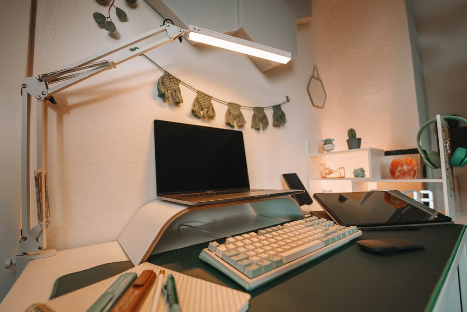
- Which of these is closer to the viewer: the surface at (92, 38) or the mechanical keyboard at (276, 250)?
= mechanical keyboard at (276, 250)
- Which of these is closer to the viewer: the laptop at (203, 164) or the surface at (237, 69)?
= laptop at (203, 164)
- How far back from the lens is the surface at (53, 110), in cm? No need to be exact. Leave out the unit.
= 49
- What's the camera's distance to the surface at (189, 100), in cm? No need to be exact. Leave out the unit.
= 68
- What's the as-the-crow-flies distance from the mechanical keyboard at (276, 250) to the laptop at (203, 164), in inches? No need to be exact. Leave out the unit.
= 13
